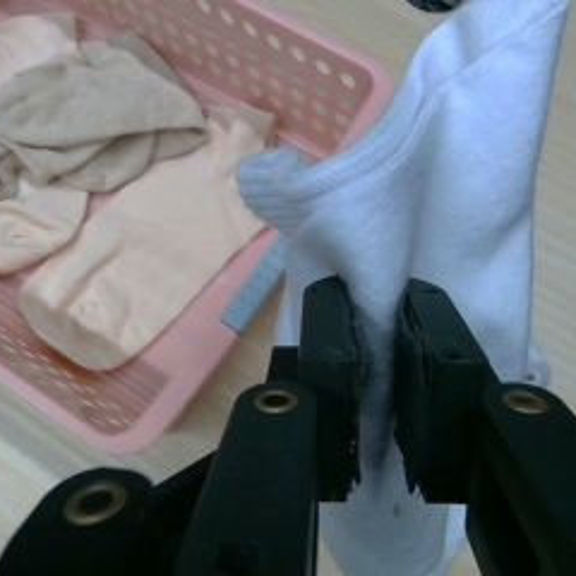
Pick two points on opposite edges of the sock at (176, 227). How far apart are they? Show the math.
Physical span ≈ 16.3 cm
Endpoints: (54, 344), (265, 143)
Span in the image = √((265 − 54)² + (344 − 143)²) = 291 px
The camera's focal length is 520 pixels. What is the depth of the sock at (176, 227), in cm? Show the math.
Depth = focal length × physical span ÷ span in the image = 520 × 16.3 ÷ 291 = 29.1 cm
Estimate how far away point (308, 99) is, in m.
0.295
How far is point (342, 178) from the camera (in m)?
0.085
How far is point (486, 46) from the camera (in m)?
0.089
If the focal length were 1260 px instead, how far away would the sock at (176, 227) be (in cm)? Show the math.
Depth = focal length × physical span ÷ span in the image = 1260 × 16.3 ÷ 291 = 70.6 cm
